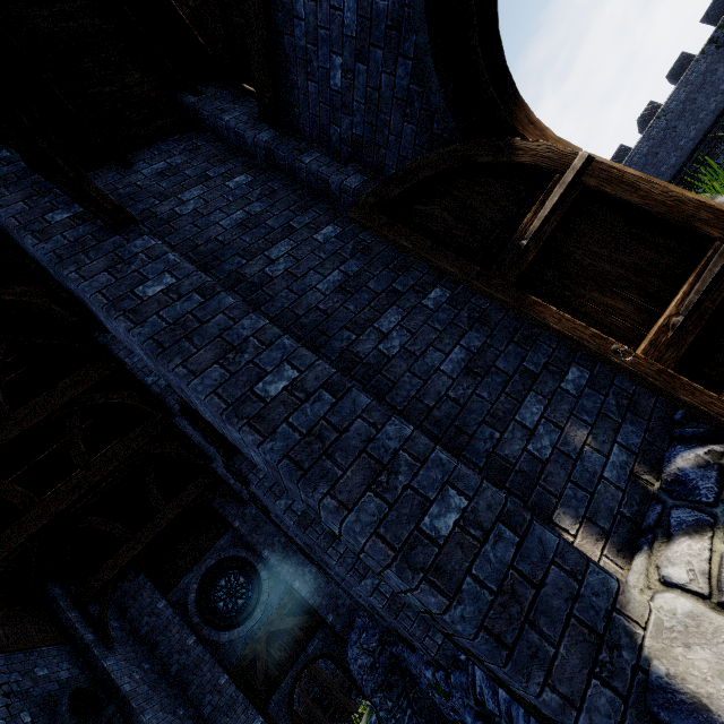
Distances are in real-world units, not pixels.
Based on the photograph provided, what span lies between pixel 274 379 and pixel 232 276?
5.05ft

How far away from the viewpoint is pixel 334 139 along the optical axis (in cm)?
451

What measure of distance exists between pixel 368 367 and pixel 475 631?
1.97m

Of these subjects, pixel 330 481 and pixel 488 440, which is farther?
pixel 488 440

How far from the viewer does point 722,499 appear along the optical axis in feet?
8.04

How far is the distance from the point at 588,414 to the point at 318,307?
2610 mm

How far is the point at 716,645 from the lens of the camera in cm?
188

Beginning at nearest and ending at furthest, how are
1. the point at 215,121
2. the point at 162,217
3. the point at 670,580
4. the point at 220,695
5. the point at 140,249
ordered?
the point at 670,580 < the point at 140,249 < the point at 162,217 < the point at 215,121 < the point at 220,695

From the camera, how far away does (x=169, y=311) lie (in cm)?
303

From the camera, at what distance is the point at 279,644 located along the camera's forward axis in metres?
11.5

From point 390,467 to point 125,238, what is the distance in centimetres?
329

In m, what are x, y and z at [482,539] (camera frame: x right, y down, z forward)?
(0.74, 1.09, 2.23)

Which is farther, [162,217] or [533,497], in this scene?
[162,217]

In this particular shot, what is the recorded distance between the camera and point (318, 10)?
143 inches

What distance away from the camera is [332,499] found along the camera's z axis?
7.52 ft

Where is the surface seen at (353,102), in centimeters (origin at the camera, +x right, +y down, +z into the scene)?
(-9, -289, 402)

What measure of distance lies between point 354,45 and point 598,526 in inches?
189

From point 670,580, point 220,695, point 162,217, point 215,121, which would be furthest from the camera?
point 220,695

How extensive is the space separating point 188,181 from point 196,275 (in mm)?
2076

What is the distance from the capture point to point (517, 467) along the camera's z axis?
279cm

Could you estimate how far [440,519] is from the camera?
2.27m

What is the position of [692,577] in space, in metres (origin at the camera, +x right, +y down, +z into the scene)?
(1.98, 1.29, 2.17)

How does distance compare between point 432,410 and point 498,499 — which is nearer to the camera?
point 498,499
